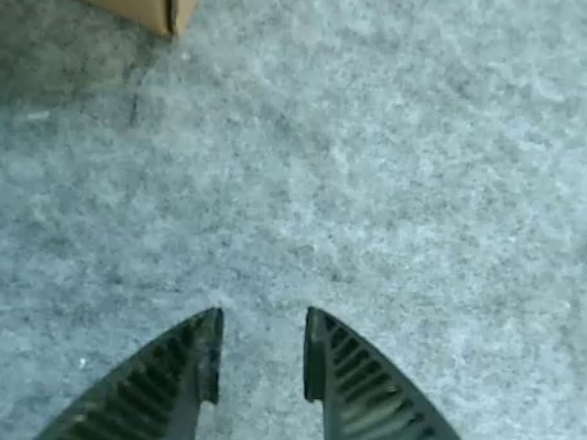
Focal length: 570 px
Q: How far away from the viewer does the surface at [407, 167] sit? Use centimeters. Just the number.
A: 14.4
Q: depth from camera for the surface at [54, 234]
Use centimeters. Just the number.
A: 12.8
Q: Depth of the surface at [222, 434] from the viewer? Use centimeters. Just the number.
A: 13.0
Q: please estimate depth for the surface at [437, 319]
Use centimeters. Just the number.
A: 14.1
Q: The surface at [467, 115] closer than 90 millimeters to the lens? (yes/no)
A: no
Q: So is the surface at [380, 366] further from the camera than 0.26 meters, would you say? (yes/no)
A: no
